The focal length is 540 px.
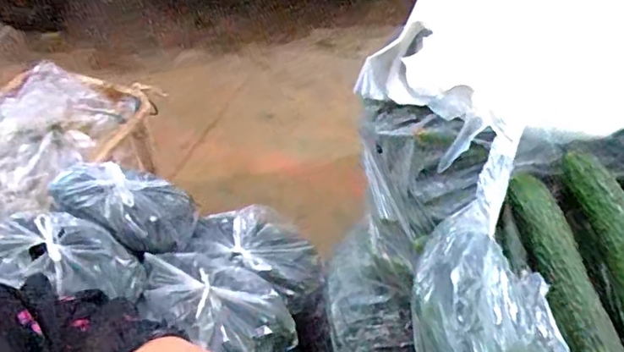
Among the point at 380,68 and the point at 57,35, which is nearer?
the point at 380,68

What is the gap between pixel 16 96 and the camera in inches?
56.33

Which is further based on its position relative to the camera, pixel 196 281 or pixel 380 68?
pixel 196 281

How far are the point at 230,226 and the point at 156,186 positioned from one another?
0.610 feet

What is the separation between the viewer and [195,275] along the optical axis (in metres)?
1.101

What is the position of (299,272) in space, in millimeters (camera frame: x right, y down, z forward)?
(-26, 207, 1163)

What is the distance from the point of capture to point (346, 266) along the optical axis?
0.847 metres

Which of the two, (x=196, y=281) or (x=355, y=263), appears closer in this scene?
(x=355, y=263)

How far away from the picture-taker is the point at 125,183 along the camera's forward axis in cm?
117.0

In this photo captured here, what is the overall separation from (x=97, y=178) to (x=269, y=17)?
1506 mm

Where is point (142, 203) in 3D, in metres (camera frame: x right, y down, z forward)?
(-0.365, 0.059, 1.159)

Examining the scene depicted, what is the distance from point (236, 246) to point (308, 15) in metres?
1.580

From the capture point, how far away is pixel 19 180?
1318 millimetres

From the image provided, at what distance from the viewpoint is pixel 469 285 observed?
1.460ft

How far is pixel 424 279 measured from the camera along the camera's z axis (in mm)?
515

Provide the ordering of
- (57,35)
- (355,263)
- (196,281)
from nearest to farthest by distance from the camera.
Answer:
(355,263)
(196,281)
(57,35)

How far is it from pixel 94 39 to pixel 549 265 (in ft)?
6.847

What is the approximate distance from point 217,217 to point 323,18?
1.522 meters

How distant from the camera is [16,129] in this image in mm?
1373

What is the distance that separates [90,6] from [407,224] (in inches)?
76.20

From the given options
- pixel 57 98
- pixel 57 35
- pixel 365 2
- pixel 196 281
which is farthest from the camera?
pixel 365 2

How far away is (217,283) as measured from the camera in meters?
1.081

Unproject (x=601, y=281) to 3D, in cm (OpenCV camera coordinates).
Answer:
(26.8, 9.7, 49.8)
